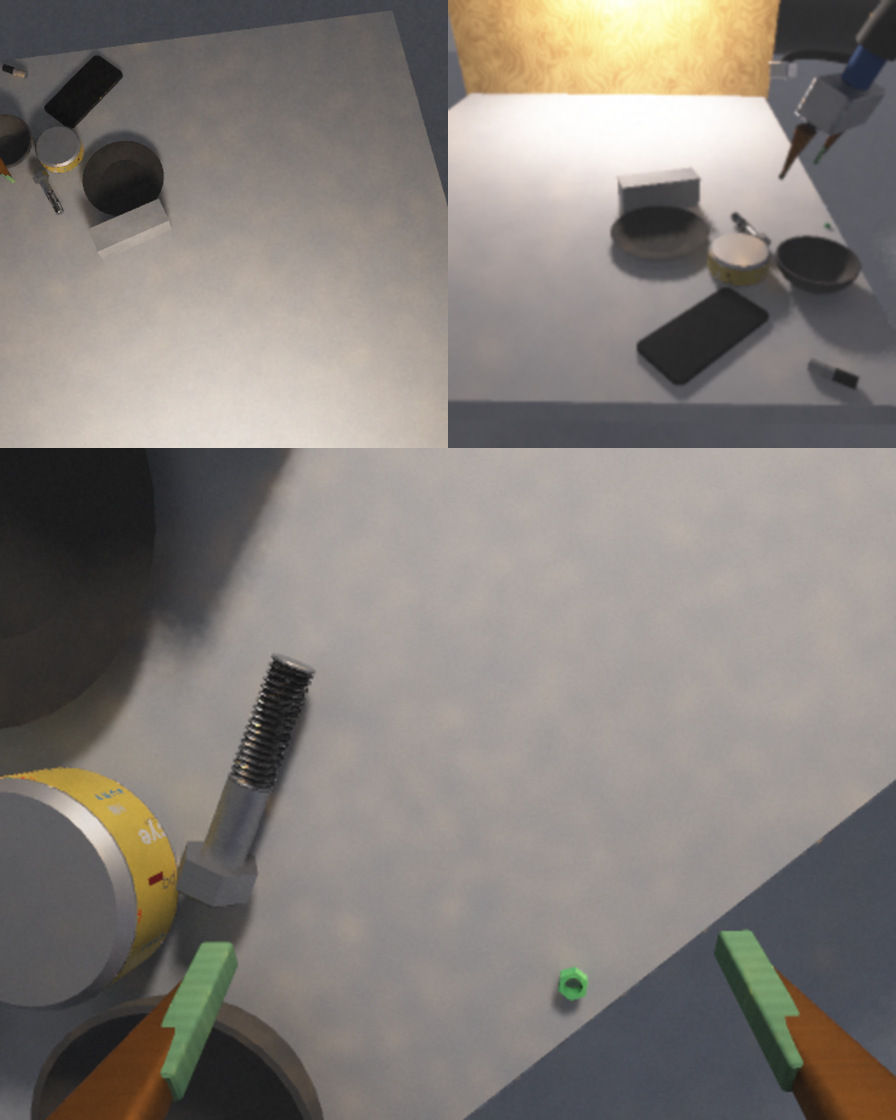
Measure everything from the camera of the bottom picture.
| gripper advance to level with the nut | 0.062m |
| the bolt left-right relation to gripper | Left |
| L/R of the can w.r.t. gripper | Left |
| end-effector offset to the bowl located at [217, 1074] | Left: 0.099m, down: 0.128m, forward: 0.062m |
